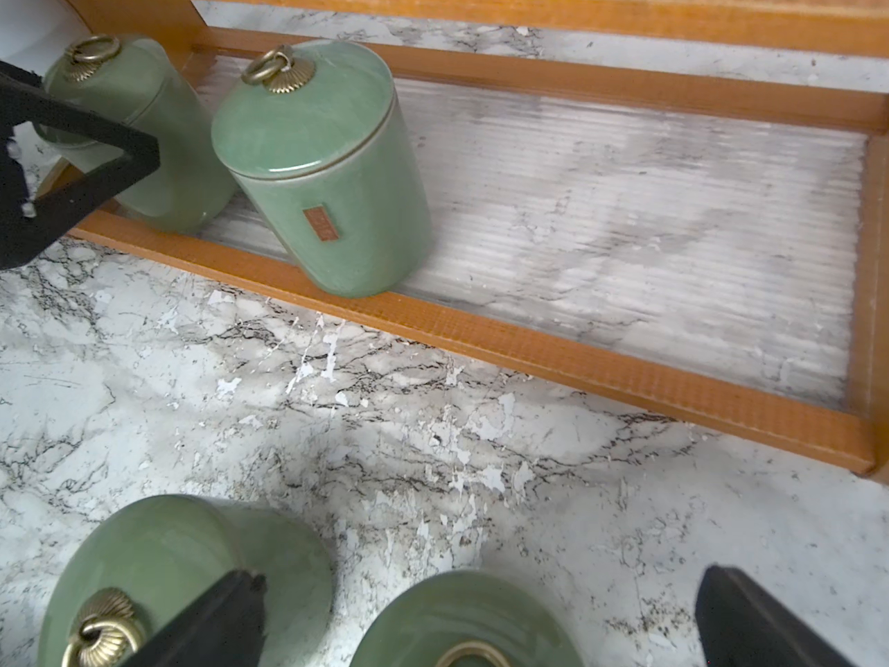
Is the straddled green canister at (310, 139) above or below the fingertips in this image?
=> The straddled green canister at (310, 139) appears above the fingertips in the image.
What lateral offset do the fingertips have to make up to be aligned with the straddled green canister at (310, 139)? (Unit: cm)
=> It comes to 6.6 cm to the left.
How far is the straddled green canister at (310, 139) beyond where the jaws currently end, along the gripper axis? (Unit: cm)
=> 12.8 cm from the fingertips.
